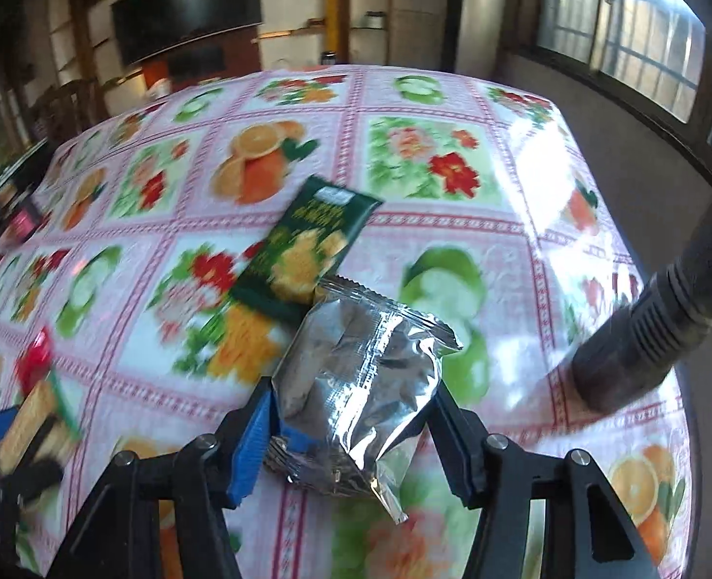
Work out how far the point at x=246, y=478 is from the camera's viewpoint. In centimetres, please. Round it. Just the number.
Answer:
7
How far does the point at x=393, y=88 lie from the point of view of this shot in centimetres? Round it. Just the number.
Answer:
25
Need depth of the point at x=302, y=376 from the camera. In centimetres, please. Round it. Just the number.
Answer:
10
